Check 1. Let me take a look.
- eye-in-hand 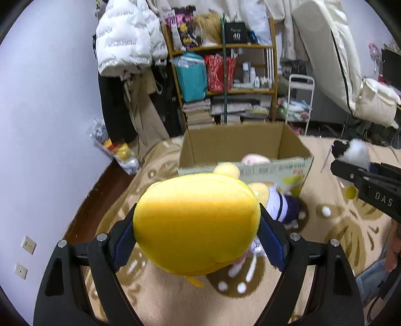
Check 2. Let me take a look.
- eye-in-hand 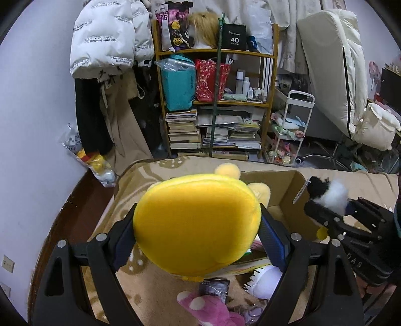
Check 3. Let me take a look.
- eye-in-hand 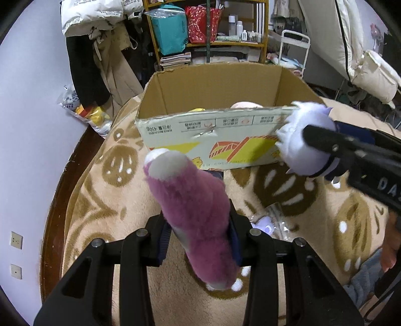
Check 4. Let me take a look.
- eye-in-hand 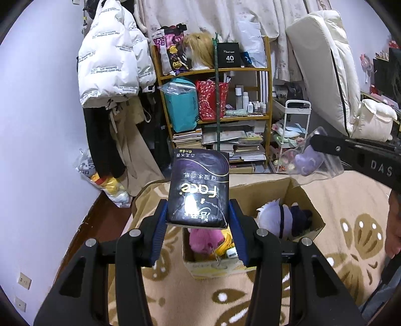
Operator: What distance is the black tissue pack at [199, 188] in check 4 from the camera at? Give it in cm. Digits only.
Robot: 11.3
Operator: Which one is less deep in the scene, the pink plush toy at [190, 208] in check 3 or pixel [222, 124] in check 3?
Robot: pink plush toy at [190, 208] in check 3
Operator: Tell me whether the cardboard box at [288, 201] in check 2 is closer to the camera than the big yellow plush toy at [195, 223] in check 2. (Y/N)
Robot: N
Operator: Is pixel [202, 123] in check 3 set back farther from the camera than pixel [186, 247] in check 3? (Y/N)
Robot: Y
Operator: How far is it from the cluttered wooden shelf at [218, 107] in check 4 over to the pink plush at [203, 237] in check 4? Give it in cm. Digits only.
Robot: 76.6
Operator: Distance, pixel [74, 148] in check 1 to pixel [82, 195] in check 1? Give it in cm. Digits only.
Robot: 33.2
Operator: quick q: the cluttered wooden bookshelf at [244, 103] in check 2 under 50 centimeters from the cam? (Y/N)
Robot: N
